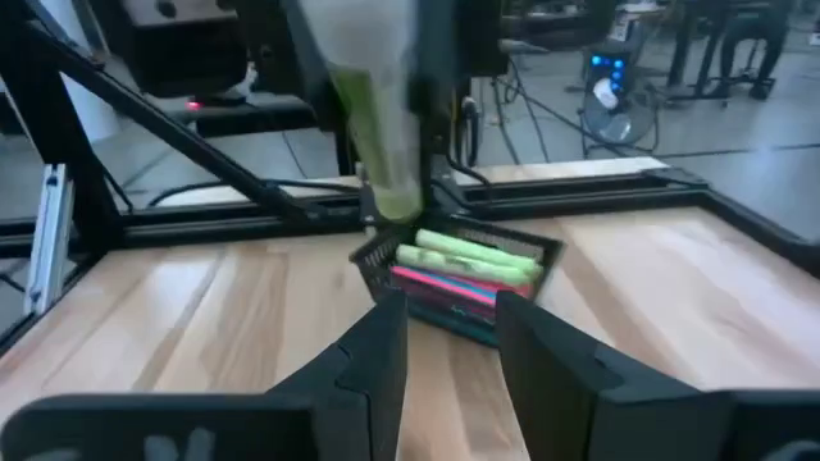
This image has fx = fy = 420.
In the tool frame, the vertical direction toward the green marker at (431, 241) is down.
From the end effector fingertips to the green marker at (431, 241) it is 11.1 in.
